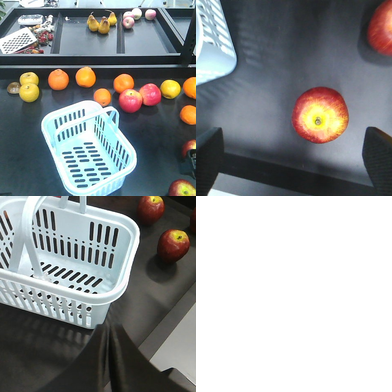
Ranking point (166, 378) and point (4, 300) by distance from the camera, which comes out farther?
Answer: point (4, 300)
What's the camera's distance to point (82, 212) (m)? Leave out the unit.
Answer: 0.385
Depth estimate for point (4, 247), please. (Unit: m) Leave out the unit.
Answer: 0.424
